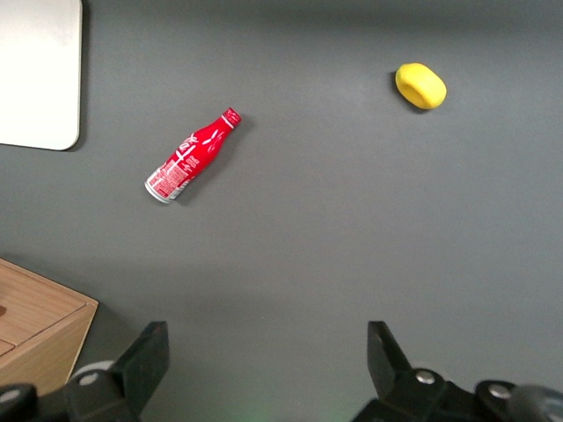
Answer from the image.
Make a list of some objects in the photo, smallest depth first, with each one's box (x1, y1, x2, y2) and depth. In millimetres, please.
- wooden box: [0, 259, 98, 395], 497 mm
- yellow lemon: [395, 63, 447, 109], 521 mm
- red bottle: [145, 108, 241, 203], 522 mm

